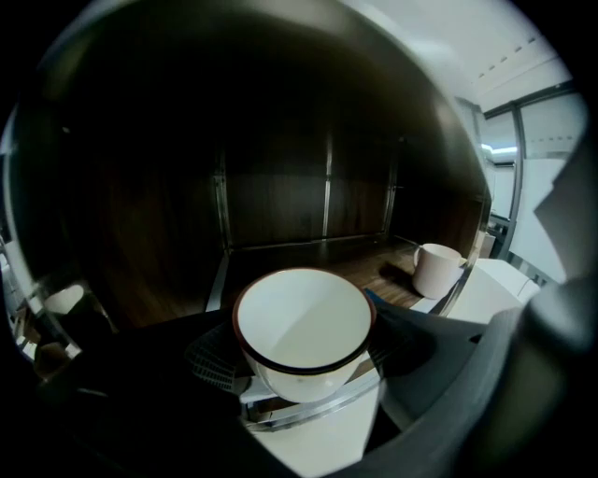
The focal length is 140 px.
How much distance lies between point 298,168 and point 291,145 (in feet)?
0.27

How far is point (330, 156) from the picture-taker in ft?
1.53

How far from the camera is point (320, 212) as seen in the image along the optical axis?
1.705 ft

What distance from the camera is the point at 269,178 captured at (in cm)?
42.4

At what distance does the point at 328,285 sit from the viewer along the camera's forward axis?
0.10 meters

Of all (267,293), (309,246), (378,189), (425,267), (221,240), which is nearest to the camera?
(267,293)

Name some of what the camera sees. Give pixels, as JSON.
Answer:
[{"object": "cup", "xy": [304, 321]}]

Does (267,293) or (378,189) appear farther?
(378,189)

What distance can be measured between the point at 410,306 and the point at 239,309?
28.3cm

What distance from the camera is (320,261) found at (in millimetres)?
375

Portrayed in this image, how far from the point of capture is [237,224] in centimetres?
43.0

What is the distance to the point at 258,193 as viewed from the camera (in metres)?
0.43

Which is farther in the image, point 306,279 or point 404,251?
point 404,251

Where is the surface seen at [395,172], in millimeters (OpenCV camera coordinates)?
(462, -322, 578)

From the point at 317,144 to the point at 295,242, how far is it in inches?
14.10

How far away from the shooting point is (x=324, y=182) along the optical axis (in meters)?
0.49

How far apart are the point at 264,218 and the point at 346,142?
0.42 metres

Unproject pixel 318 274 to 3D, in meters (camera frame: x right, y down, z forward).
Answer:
(0.013, 0.028, 0.108)
